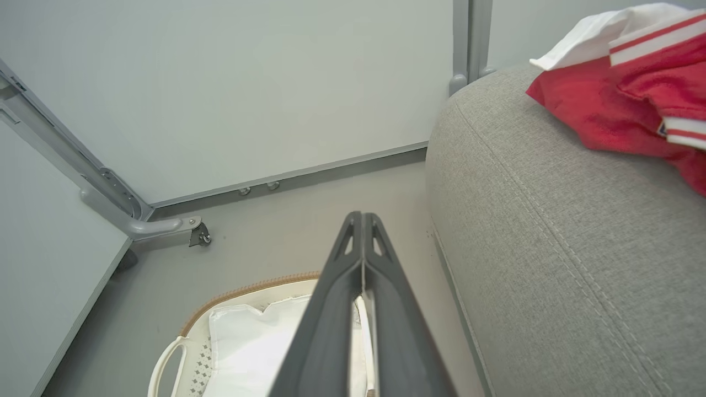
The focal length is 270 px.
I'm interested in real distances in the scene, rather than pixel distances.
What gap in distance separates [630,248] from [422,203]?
51.1cm

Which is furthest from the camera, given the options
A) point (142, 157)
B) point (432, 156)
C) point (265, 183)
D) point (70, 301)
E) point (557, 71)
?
point (265, 183)

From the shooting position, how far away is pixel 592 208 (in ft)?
0.612

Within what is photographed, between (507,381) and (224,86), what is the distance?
697 mm

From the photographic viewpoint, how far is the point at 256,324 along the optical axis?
461mm

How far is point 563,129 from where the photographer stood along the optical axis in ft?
0.776

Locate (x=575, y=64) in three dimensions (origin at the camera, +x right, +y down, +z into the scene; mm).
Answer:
(179, -107, 210)

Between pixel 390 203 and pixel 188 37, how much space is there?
568 mm

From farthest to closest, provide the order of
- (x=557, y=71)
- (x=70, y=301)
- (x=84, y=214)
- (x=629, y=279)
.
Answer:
(x=84, y=214), (x=70, y=301), (x=557, y=71), (x=629, y=279)

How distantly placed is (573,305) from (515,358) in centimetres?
7.7

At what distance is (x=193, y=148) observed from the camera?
2.315 ft

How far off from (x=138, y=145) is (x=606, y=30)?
0.893 m

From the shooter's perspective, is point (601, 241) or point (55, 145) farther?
point (55, 145)

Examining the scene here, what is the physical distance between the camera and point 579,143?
22.0cm

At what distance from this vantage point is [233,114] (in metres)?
0.647

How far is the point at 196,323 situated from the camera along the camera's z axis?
1.384 feet

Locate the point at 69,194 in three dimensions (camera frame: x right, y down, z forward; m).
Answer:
(-0.655, -0.009, 0.600)

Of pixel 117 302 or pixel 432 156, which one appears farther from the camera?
pixel 117 302

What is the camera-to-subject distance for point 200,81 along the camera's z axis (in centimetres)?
59.1

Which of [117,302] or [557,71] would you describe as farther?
[117,302]

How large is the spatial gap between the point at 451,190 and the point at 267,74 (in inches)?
18.90

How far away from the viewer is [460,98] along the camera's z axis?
0.360m

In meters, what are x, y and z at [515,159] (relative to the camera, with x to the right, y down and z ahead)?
(0.150, -0.036, 0.248)
